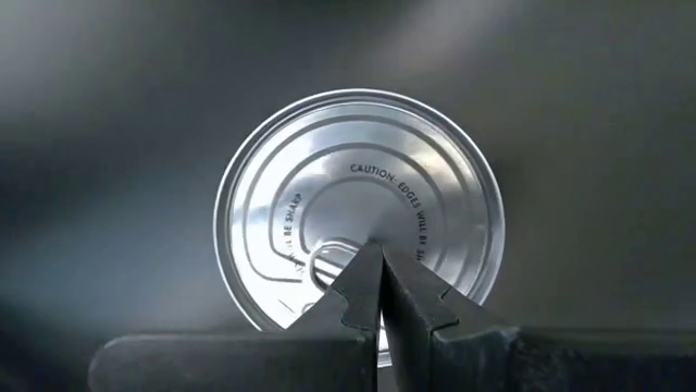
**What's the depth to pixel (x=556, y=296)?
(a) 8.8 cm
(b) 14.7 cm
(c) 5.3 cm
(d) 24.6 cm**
(b) 14.7 cm

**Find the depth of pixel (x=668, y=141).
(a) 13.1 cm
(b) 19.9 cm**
(a) 13.1 cm

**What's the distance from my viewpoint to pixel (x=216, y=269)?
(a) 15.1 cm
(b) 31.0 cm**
(a) 15.1 cm

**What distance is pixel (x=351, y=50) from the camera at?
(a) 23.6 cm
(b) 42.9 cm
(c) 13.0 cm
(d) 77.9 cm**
(c) 13.0 cm

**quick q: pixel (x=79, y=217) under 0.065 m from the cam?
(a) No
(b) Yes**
(a) No

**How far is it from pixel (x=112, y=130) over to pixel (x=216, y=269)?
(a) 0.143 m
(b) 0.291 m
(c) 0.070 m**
(c) 0.070 m

